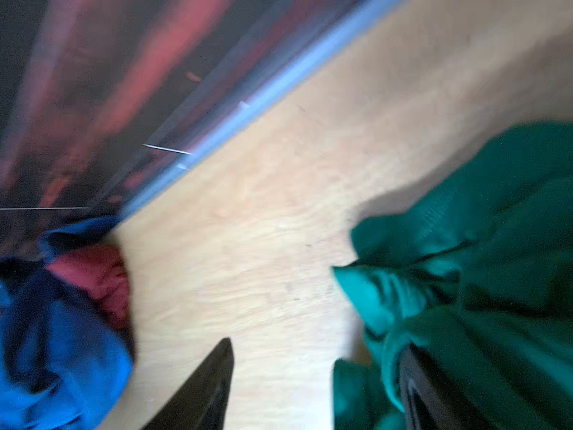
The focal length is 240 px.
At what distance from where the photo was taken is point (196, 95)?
25.7 cm

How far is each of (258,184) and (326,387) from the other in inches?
7.79

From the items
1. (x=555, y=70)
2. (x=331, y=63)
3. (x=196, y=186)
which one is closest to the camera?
(x=555, y=70)

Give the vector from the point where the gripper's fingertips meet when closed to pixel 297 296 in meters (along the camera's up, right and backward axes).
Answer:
(-0.026, 0.005, -0.144)

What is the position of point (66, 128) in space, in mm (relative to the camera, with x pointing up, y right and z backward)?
(83, -223, -263)

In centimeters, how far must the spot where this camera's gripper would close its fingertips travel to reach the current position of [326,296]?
13.1

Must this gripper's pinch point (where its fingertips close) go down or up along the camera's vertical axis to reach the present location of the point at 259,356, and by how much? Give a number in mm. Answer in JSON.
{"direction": "down", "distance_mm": 95}

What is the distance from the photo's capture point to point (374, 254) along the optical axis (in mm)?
184

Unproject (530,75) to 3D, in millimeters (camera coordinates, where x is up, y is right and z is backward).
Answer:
(83, 154, -138)

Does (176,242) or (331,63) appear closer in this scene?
(331,63)

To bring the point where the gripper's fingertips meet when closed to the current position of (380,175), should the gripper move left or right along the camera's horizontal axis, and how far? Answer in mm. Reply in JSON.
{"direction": "right", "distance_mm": 72}

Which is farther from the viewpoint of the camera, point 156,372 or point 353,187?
point 156,372

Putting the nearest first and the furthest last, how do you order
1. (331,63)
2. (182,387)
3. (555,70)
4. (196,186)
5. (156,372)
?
(182,387)
(555,70)
(331,63)
(196,186)
(156,372)

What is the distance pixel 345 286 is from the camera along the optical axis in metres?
0.17

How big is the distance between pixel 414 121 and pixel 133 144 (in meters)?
0.32

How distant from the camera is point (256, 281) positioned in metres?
0.27

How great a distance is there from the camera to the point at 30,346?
355mm

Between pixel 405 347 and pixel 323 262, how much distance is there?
14.0cm

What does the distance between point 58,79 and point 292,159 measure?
202mm

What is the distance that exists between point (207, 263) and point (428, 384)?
0.955ft

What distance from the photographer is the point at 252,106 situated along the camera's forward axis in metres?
0.28

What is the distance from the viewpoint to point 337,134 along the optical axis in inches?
8.48

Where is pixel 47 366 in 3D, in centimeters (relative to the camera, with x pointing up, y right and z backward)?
(-18.6, -31.3, -34.7)

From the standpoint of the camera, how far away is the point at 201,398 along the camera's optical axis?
0.07m

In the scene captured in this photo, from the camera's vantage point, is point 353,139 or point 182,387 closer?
point 182,387

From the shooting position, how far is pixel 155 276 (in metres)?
0.39

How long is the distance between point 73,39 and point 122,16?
41 millimetres
